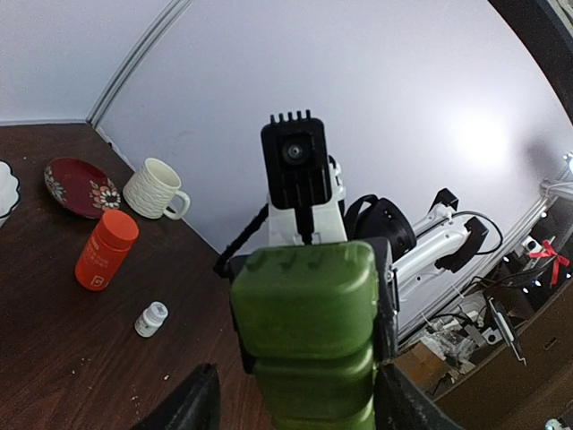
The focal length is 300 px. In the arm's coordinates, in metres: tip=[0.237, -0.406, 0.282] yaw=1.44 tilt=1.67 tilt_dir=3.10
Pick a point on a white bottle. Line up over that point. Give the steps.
White bottle: pixel (154, 315)
Spot straight below the gripper: (297, 380)
Gap right in the picture ≈ -0.048 m
Gap up in the picture ≈ 0.217 m
Picture right, in the arm's axes = (cos(yaw), sin(yaw)) = (cos(1.44), sin(1.44)) = (0.130, 0.991)
Picture up, in the arm's axes = (-sin(yaw), cos(yaw)) = (-0.991, 0.130)
Move = gap right * picture right + gap up * picture up = -0.048 * (0.130, 0.991) + 0.217 * (-0.991, 0.130) = (-0.221, -0.019) m
Target = tip + move = (0.237, -0.406) + (-0.221, -0.019) = (0.016, -0.425) m
Distance to move = sqrt((-0.221)^2 + (-0.019)^2) = 0.222 m
Lined up before the move (within 0.02 m)? 0.222 >= 0.02, so no
